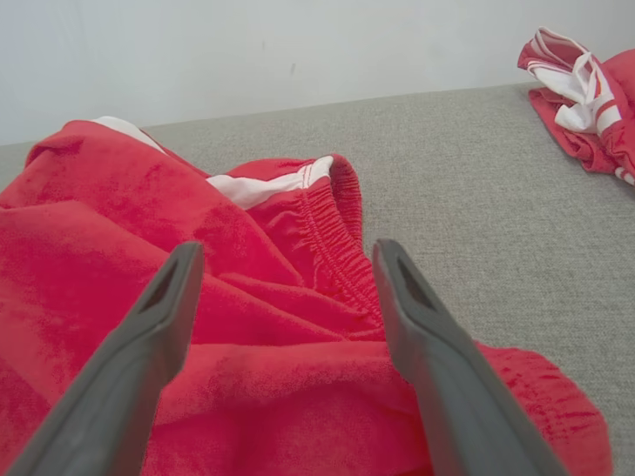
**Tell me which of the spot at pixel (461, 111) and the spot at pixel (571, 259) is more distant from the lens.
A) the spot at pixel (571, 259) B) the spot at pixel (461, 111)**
B

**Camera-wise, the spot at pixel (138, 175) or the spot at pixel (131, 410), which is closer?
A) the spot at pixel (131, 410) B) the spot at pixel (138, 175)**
A

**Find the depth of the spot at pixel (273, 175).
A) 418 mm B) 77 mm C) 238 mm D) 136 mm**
C

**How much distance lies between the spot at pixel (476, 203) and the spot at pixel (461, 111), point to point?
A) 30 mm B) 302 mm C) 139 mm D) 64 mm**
C

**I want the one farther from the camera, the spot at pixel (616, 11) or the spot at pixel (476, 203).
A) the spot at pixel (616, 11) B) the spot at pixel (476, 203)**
A

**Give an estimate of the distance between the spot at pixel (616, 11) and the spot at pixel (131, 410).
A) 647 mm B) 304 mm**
A

